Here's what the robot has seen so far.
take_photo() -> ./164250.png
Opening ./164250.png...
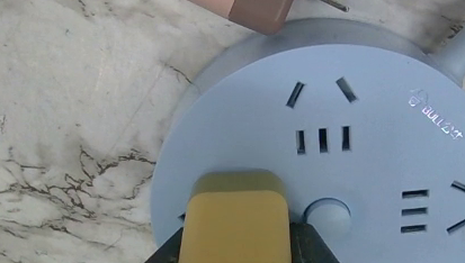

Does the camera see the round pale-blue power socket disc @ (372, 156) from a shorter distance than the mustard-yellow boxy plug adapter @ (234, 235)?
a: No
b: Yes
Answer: a
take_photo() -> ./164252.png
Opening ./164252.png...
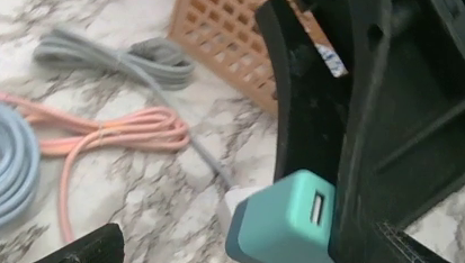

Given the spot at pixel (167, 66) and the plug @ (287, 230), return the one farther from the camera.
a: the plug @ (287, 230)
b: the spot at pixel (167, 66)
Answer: b
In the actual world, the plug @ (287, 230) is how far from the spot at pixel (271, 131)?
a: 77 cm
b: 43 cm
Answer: b
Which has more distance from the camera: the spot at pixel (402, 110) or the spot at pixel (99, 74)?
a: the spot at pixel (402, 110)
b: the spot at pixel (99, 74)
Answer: b
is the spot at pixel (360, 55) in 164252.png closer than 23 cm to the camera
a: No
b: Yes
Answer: b
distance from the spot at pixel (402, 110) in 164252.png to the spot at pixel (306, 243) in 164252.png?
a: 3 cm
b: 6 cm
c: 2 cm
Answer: b
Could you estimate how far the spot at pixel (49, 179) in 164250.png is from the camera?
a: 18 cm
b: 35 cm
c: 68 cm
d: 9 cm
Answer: a
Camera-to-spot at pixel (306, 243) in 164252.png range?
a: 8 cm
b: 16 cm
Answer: b
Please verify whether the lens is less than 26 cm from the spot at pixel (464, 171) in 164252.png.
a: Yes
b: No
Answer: a
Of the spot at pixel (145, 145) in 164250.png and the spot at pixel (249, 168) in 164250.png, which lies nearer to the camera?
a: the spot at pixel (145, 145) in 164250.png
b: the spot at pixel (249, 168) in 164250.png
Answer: b
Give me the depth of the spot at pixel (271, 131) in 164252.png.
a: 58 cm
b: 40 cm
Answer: a
